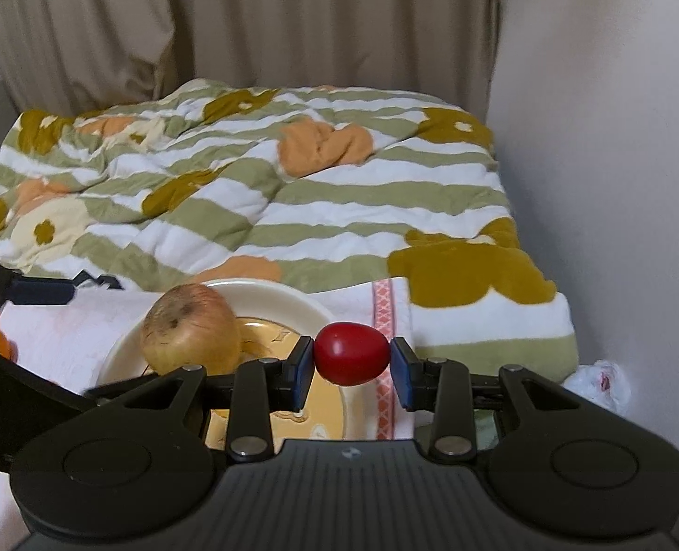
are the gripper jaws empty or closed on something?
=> The jaws are closed on a small red tomato.
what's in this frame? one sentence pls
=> A black gripper holds a small red tomato in front of an onion on a plate, with a bed covered in a green and white striped blanket behind.
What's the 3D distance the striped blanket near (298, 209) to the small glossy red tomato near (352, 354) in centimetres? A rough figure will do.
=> 56 centimeters
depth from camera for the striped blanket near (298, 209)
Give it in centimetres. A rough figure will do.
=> 67 centimeters
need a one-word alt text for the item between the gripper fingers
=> Tomato
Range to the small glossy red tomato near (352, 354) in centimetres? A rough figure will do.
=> 13 centimeters
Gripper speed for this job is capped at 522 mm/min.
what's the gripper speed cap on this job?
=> The gripper speed cap is 522 mm/min.
